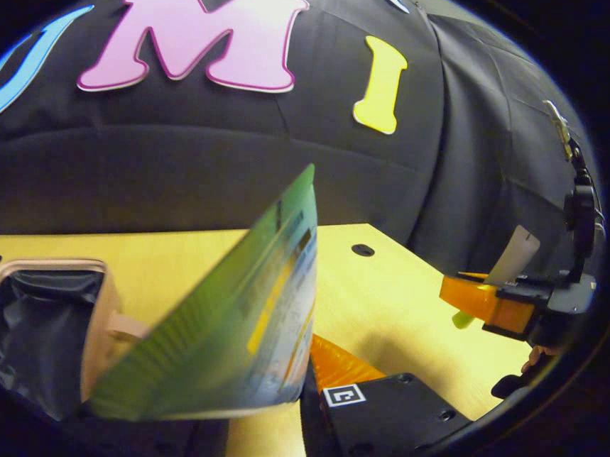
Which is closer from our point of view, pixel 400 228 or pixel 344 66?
pixel 344 66

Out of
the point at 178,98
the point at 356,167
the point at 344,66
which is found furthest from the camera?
the point at 356,167

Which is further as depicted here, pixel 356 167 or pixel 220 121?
pixel 356 167

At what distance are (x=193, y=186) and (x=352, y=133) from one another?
13.10 inches

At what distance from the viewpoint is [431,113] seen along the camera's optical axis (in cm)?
53.7

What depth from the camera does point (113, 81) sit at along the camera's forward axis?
0.532 feet

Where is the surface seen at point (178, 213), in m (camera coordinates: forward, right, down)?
(0.350, -0.218, -0.031)

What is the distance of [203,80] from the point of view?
0.244m

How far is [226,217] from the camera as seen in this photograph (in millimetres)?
403

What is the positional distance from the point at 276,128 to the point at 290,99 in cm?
6.5

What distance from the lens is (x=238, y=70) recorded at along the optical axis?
0.824 feet

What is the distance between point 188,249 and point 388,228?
0.560 m

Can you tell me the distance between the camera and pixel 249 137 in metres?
0.334

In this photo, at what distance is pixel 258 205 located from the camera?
42.0 cm

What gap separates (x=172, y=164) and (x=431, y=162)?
721mm

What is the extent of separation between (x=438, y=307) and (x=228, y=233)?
1.408ft

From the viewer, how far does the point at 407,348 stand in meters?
0.246

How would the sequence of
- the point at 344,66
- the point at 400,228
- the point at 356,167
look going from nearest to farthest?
1. the point at 344,66
2. the point at 356,167
3. the point at 400,228

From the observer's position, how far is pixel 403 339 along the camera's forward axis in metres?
0.261

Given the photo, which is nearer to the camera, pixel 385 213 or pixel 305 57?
pixel 305 57

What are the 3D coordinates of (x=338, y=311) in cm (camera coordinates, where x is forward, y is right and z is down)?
(30.0, 5.1, 13.1)

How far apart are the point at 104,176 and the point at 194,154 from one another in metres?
0.161

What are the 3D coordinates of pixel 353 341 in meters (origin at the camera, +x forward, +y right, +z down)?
(0.250, 0.068, 0.159)
